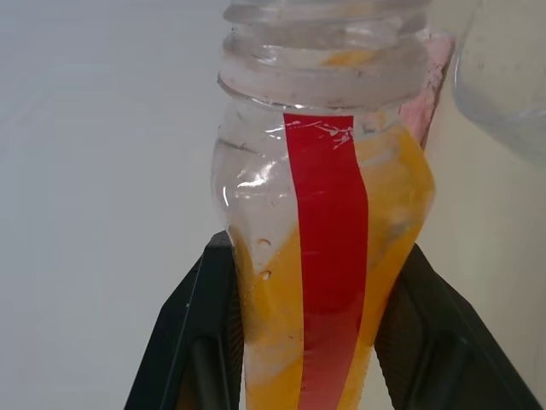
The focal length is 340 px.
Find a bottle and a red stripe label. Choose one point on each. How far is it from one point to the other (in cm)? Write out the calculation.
Bottle: at (311, 200), depth ~ 6.0 cm
Red stripe label: at (330, 190), depth ~ 6.0 cm
Gap in the image plane ~ 0.4 cm
Depth gap = 6.0 - 6.0 = 0.0 cm
Total distance = sqrt(gap in the image plane**2 + depth gap**2) = sqrt(0.4**2 + 0.0**2) = 0.4 cm
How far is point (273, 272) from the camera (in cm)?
6.3
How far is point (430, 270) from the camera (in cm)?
6.9
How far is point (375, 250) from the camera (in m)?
0.061
